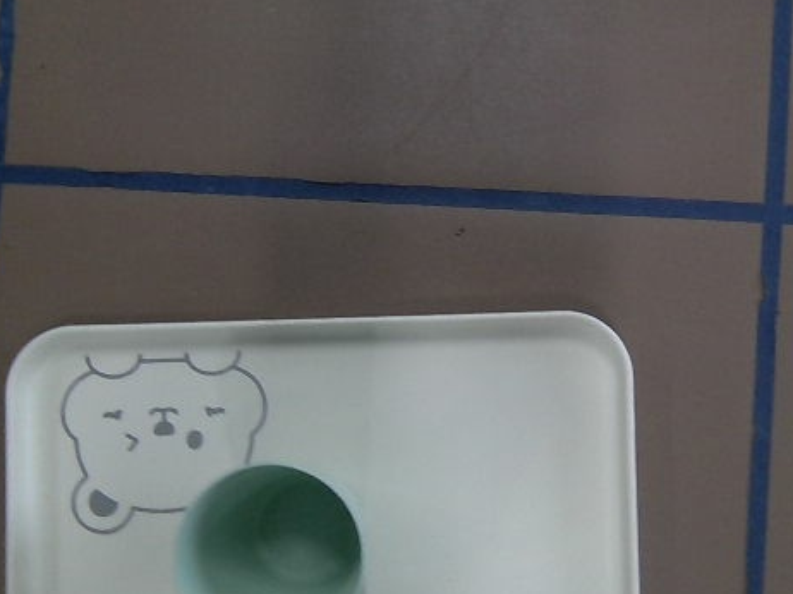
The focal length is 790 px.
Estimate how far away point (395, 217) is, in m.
0.405
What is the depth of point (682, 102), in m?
0.408
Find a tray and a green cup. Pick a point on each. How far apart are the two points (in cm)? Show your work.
Tray: pixel (472, 436), depth ≈ 39.9 cm
Green cup: pixel (266, 539), depth ≈ 39.6 cm
Gap in the image plane ≈ 11.5 cm
Depth gap = 39.9 − 39.6 = 0.3 cm
Distance = √(gap in the image plane² + depth gap²) = √(11.5² + 0.3²) = 11.5 cm
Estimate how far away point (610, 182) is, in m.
0.406
